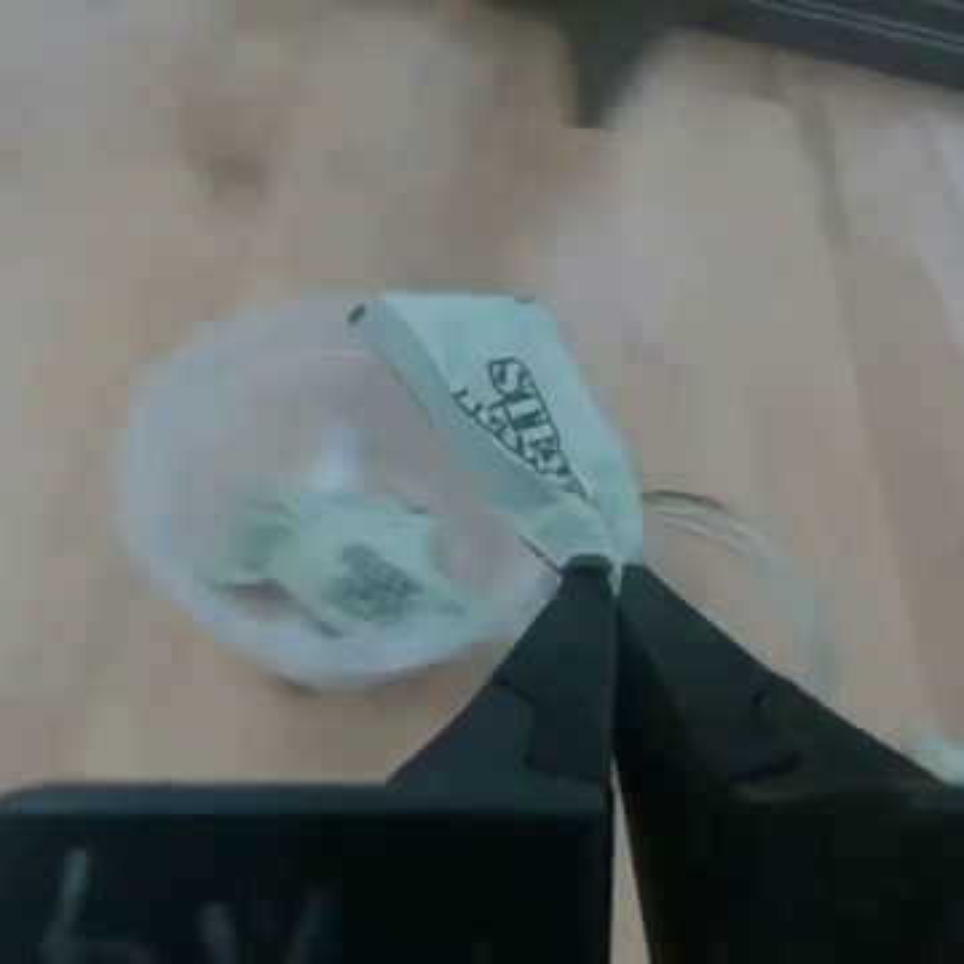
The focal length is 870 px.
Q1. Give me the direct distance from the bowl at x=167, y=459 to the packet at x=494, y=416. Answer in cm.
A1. 11.9 cm

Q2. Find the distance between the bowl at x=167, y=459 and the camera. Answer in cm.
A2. 20.4 cm

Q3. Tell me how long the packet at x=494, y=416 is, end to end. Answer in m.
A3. 0.045 m

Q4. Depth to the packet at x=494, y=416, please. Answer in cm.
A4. 11.4 cm

